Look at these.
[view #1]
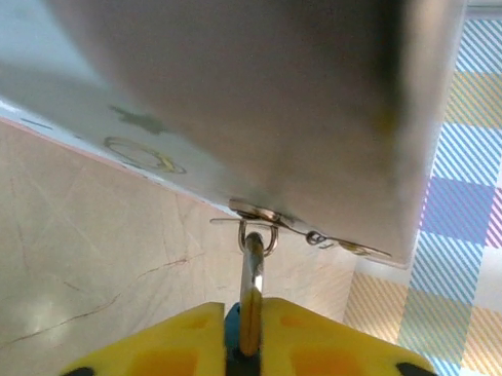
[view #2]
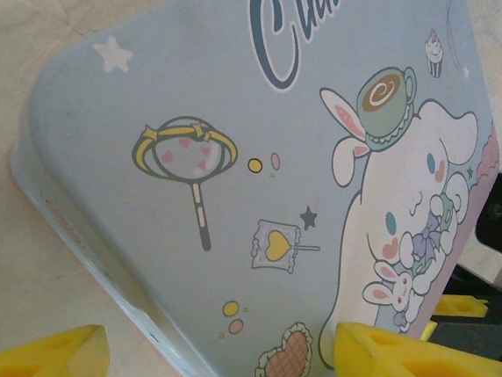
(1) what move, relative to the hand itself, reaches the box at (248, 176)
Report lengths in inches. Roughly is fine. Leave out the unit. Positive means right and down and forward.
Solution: (0, -2, 0)
